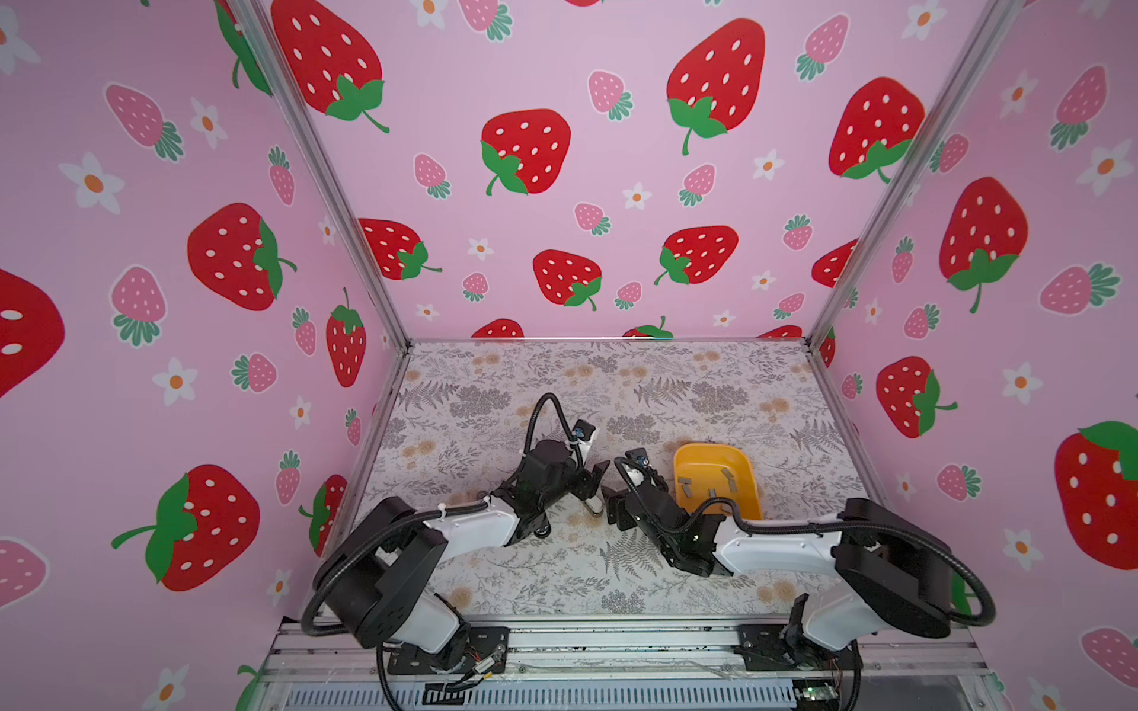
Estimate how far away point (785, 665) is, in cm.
73.2
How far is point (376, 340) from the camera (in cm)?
115.2
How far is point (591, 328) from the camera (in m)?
1.246
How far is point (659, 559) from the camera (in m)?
0.857
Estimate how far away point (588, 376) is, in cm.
115.9
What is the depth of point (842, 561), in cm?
45.1
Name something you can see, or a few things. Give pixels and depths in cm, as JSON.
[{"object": "aluminium base rail", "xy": [684, 665], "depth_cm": 74.3}]
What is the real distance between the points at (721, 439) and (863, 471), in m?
0.339
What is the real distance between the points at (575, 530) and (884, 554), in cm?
55.5
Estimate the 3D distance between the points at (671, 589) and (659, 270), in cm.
73.3
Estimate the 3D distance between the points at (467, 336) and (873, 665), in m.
1.172
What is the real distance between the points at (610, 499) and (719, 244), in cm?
66.9
